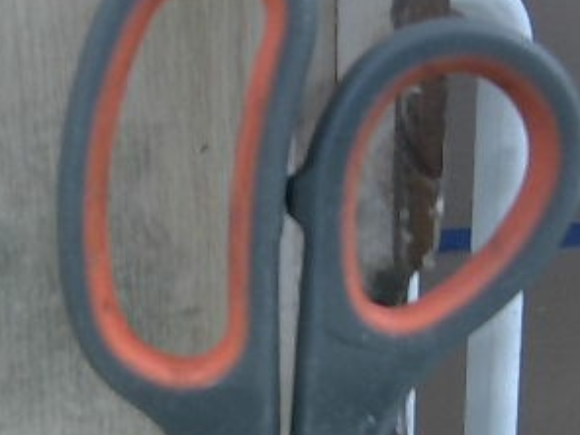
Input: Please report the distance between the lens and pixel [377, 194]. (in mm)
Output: 178 mm
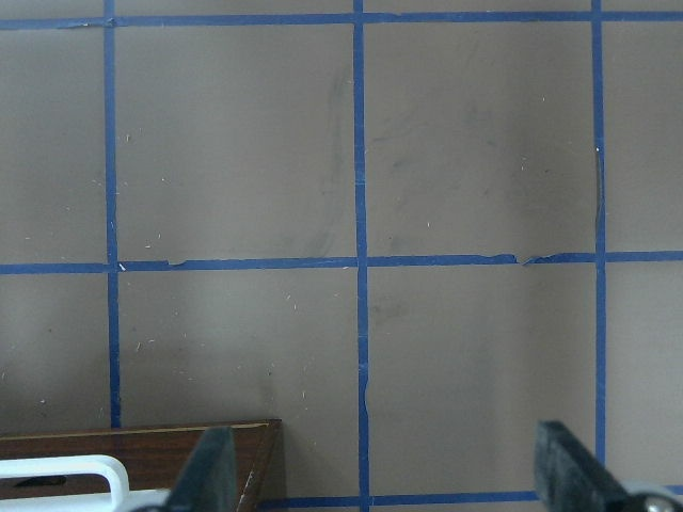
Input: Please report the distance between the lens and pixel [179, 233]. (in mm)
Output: 485 mm
